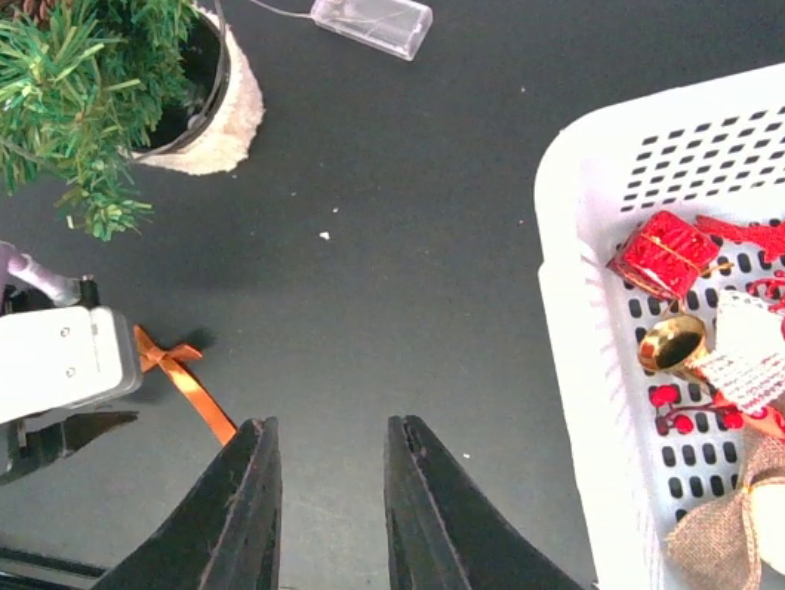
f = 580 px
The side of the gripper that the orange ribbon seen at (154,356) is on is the left.
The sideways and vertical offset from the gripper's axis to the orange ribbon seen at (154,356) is 12 cm left and 17 cm down.
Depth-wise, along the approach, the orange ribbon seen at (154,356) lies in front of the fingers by 25 cm.
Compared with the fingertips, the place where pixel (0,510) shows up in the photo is lower.
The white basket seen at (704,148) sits 25 cm from the gripper's fingertips.
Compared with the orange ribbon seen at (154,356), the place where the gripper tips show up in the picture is lower.
